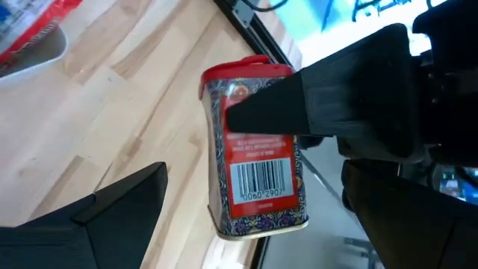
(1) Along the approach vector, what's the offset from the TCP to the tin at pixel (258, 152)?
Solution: Measured along the approach axis, the fingertips are short of the tin at pixel (258, 152) by 0.009 metres.
